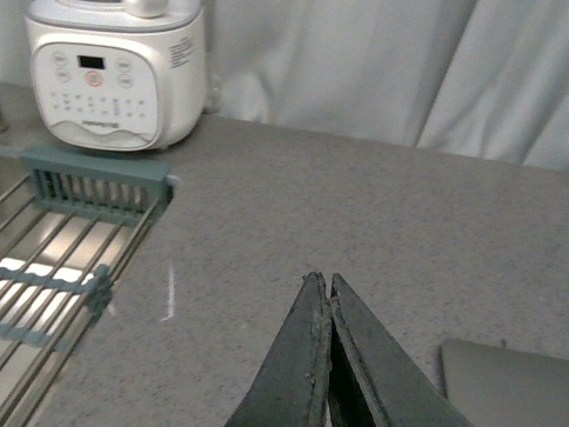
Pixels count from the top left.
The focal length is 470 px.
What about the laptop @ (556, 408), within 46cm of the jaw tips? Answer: yes
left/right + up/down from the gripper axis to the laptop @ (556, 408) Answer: right by 20.8cm, then down by 25.1cm
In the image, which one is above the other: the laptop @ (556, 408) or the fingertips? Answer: the fingertips
